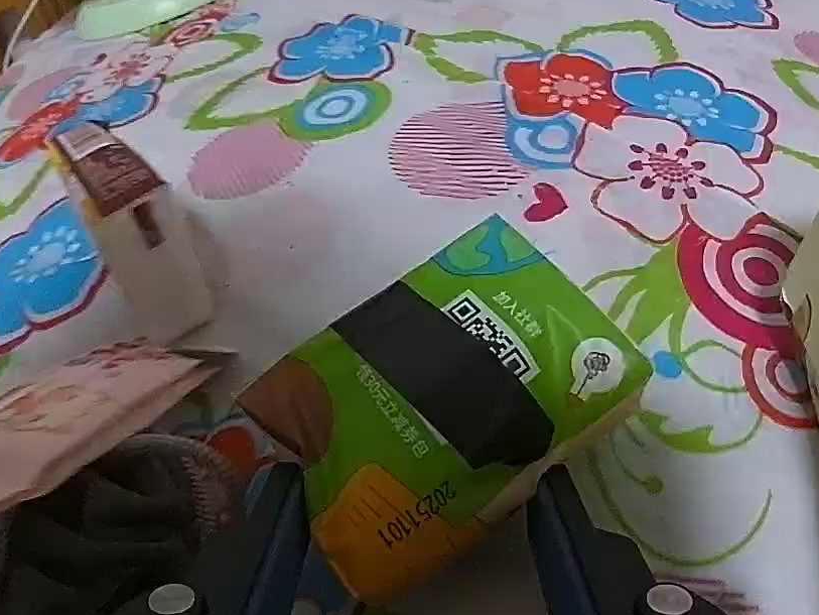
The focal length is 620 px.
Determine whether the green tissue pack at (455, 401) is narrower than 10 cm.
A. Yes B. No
A

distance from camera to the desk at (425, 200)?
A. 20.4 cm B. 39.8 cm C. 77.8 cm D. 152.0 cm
A

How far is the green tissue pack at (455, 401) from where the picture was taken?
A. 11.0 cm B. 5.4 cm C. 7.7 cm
A

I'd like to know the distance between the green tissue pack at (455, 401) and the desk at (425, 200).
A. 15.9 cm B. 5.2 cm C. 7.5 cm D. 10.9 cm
D

